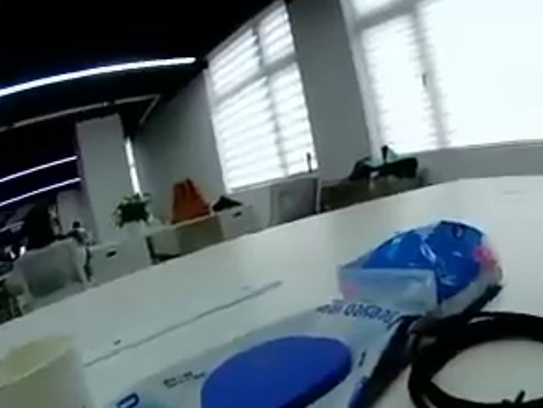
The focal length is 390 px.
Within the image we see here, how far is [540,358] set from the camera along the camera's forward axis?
0.192 meters

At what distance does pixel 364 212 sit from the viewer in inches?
45.12

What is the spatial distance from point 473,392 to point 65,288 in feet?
9.061

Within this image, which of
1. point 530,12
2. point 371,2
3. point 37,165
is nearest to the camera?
point 530,12

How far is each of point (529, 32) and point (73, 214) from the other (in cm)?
540.9

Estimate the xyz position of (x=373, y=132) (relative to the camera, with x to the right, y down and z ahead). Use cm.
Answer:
(75.4, -56.2, 290.2)

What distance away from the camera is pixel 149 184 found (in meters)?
5.790

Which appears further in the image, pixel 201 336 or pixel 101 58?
pixel 101 58

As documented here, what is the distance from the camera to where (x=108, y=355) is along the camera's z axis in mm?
397

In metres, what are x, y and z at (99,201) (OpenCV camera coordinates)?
(-2.378, -0.133, 5.062)

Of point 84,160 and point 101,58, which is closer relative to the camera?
point 101,58

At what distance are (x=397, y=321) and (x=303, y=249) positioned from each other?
0.498 metres

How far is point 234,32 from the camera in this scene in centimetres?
423.0

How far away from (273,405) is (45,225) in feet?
13.716

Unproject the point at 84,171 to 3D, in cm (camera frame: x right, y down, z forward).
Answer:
(-258.3, -55.1, 498.7)

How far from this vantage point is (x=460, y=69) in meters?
2.263

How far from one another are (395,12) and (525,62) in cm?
107.2

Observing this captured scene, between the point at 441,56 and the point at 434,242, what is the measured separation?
250.0 cm

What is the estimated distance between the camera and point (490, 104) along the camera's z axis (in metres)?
2.133

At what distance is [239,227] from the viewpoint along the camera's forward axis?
11.021ft

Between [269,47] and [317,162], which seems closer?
[317,162]

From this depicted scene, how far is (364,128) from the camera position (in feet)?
9.667

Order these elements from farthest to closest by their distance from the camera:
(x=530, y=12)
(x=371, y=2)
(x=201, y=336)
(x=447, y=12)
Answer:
(x=371, y=2), (x=447, y=12), (x=530, y=12), (x=201, y=336)
